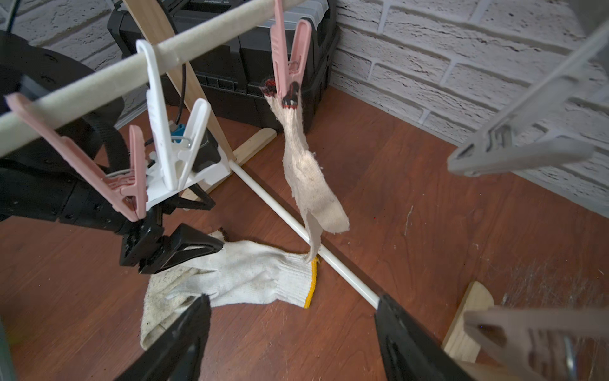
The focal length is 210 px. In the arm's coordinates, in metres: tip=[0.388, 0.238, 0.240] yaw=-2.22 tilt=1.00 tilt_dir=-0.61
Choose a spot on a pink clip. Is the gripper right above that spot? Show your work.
Pink clip: pixel (121, 187)
Where the gripper would land: (305, 318)
Offset right in the image ≈ -0.119 m
Offset up in the image ≈ 0.067 m
Image right, in the arm's axes = (cos(yaw), sin(yaw)) = (cos(-2.22), sin(-2.22)) = (-0.605, -0.797)
Image up, in the arm's axes = (-sin(yaw), cos(yaw)) = (0.797, -0.605)
Move = offset right * image right + offset up * image up = -0.119 * (-0.605, -0.797) + 0.067 * (0.797, -0.605) = (0.125, 0.054) m
Target = tip + move = (0.388, 0.238) + (0.125, 0.054) = (0.513, 0.292) m
Distance to move = sqrt(0.125^2 + 0.054^2) = 0.136 m
Lined up (within 0.02 m)? 0.136 >= 0.02, so no
